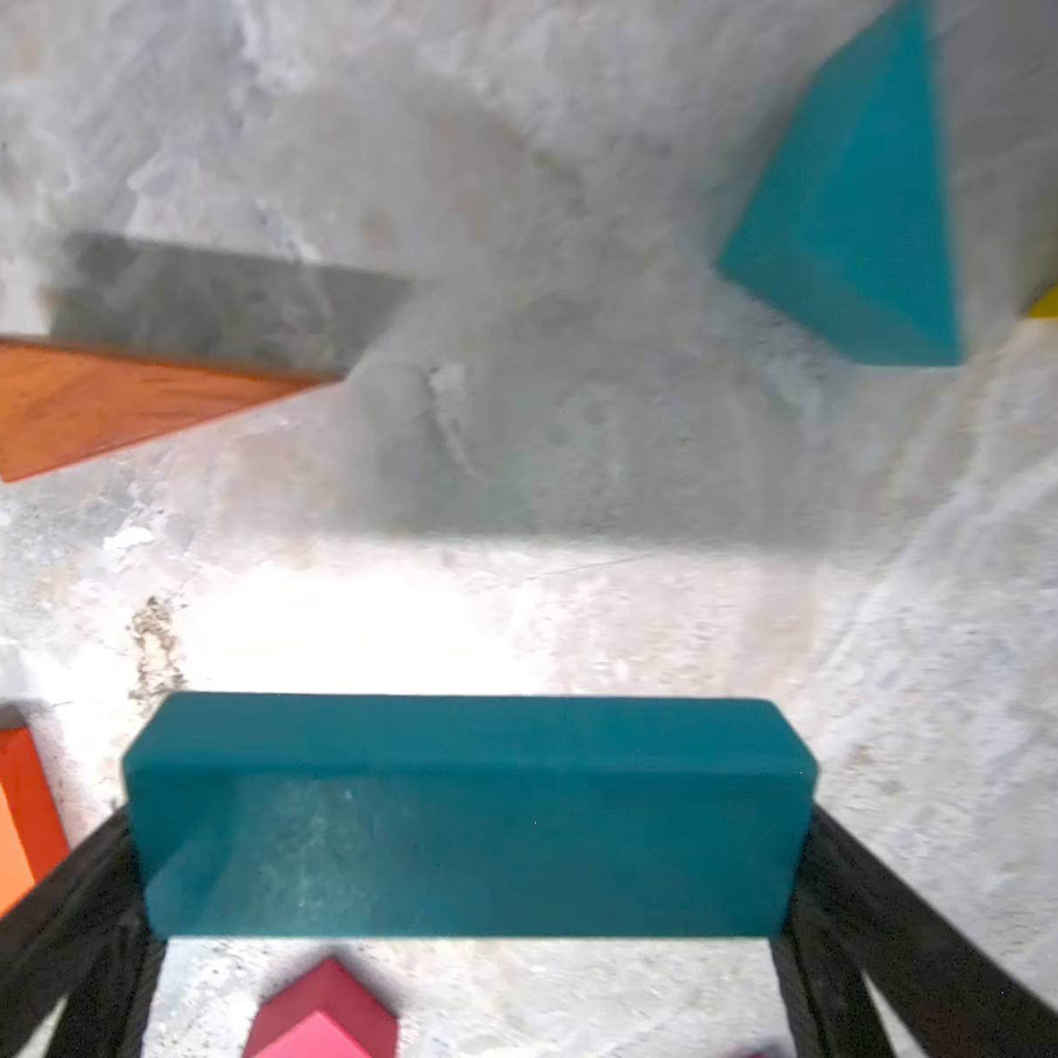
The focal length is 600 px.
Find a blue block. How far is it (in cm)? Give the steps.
Pixel: (338, 813)
Endpoints: (130, 814), (809, 814)
Size in the image = 809 - 130 = 679 px
Actual size ~ 8.9 cm
Depth = focal length * actual size / size in the image = 600 * 8.9 / 679 = 7.9 cm
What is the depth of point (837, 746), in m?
0.157
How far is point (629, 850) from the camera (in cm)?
7.9
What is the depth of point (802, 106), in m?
0.125
